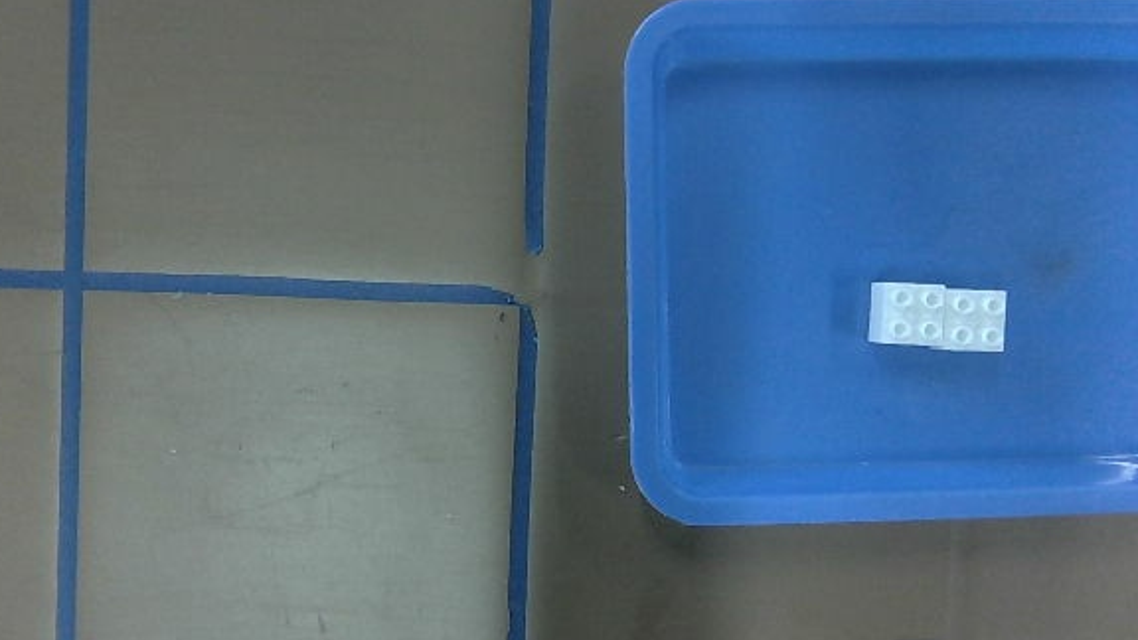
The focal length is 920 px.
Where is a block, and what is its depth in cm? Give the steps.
Position in the image: (905, 313)
Endpoints: (869, 311), (944, 315)
Span in pixels = √((944 - 869)² + (315 - 311)²) = 75 px
Physical span ≈ 3.7 cm
Depth = focal length × physical span / span in pixels = 920 × 3.7 / 75 = 45.4 cm
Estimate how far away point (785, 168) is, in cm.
49.1
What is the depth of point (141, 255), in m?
0.484
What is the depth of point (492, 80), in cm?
48.6
